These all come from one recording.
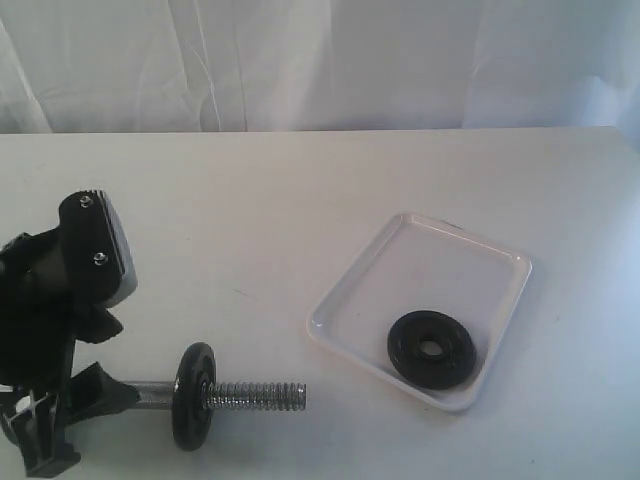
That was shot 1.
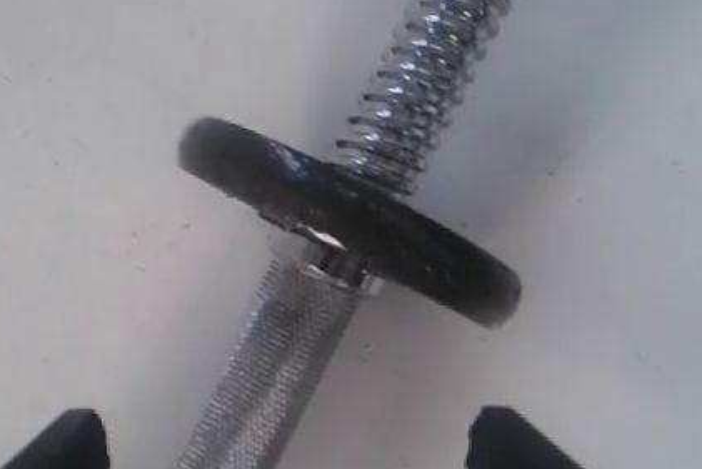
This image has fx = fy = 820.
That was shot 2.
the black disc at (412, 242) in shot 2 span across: 14 mm.
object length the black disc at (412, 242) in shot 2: 82 mm.
